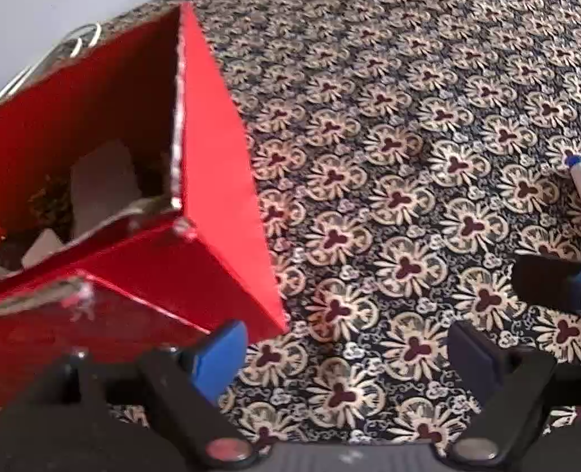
Depth to the flowered cloth at x=426, y=87, please.
Answer: about 317 millimetres
Depth to the surface at x=112, y=187, please.
Answer: about 293 millimetres
Depth to the pale flat block at x=104, y=183, please.
Answer: about 298 millimetres
